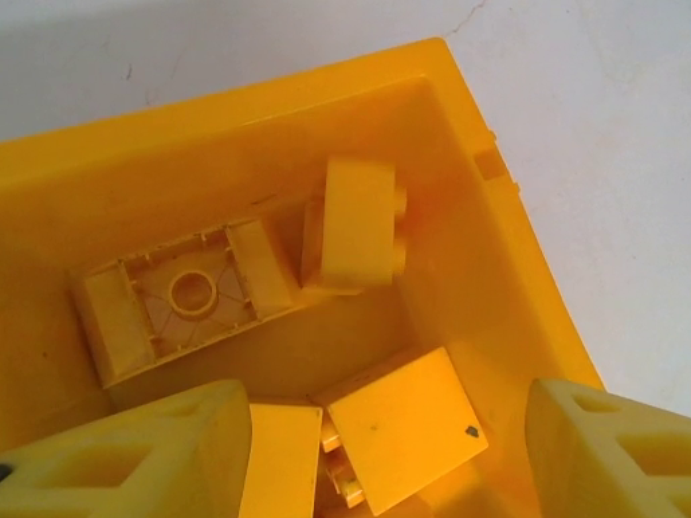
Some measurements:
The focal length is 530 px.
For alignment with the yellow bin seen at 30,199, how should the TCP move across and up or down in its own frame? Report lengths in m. To center the yellow bin seen at 30,199 on the tool axis, the gripper moves 0.07 m to the left and 0.03 m up.
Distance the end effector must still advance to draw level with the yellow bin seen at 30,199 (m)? Approximately 0.02 m.
